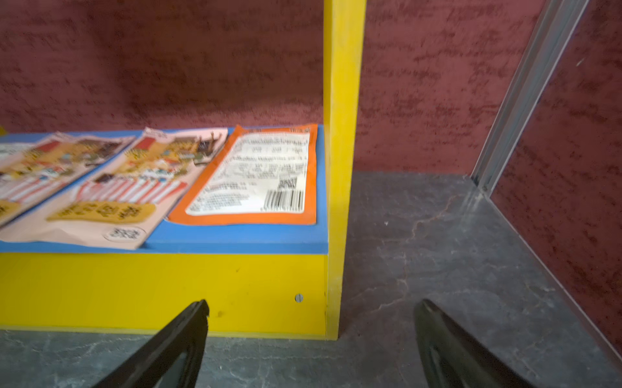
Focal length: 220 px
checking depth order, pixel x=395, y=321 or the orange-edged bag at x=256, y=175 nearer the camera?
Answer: the orange-edged bag at x=256, y=175
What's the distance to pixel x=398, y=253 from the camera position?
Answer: approximately 307 mm
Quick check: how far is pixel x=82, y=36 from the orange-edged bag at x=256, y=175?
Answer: approximately 516 mm
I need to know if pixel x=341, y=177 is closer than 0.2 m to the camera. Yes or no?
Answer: yes
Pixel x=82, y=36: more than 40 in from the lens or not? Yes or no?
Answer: no
